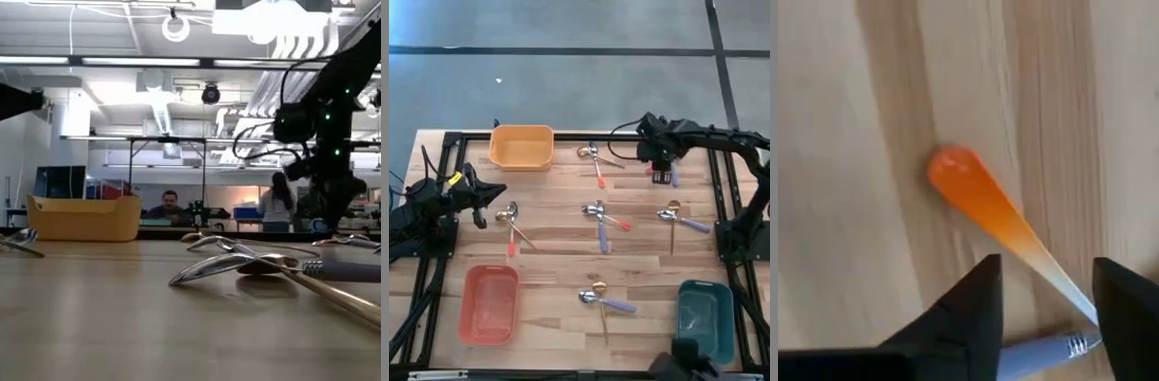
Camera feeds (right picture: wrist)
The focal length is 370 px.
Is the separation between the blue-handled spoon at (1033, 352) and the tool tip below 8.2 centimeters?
Yep.
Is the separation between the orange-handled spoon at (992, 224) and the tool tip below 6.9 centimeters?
Yep.
